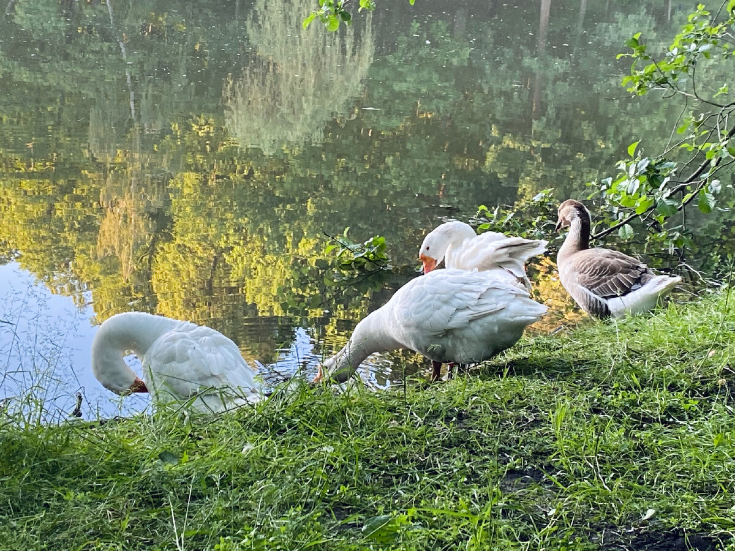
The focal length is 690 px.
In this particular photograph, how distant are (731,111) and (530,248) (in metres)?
2.13

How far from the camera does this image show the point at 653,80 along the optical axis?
580cm

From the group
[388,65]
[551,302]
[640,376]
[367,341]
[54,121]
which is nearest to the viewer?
[640,376]

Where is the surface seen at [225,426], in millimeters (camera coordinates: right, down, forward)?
(-665, 705, 3232)

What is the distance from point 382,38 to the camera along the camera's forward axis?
24219 millimetres

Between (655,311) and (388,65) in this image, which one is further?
(388,65)

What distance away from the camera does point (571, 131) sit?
48.1 feet

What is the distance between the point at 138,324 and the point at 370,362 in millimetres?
2257

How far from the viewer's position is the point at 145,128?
480 inches

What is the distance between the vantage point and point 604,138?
561 inches

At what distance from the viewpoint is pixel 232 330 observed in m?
6.34

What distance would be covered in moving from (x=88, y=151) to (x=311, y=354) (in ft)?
21.1

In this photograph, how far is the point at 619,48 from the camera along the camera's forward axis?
83.9ft

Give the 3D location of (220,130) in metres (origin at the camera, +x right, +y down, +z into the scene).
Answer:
(-2.64, -2.61, 12.45)

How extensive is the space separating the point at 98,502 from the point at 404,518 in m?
1.15

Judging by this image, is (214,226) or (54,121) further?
(54,121)

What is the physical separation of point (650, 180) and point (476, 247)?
5.22ft

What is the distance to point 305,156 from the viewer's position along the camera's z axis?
11453 millimetres

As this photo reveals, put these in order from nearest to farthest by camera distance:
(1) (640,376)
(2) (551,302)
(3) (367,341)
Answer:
(1) (640,376)
(3) (367,341)
(2) (551,302)

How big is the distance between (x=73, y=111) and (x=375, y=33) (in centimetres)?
1428

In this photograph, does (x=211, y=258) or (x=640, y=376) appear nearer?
(x=640, y=376)

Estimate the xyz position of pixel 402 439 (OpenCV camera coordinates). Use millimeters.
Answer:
(163, 771, 3256)

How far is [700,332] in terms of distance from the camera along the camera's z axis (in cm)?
456
